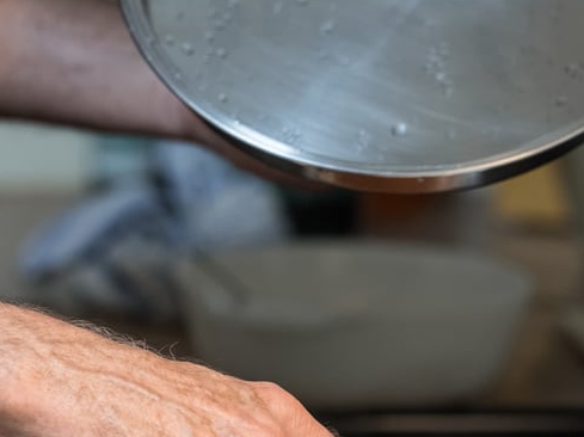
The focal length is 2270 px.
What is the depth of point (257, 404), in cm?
87.6
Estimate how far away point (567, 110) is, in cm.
99.5
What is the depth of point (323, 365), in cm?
157.2
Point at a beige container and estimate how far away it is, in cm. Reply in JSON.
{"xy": [356, 320], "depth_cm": 154.5}
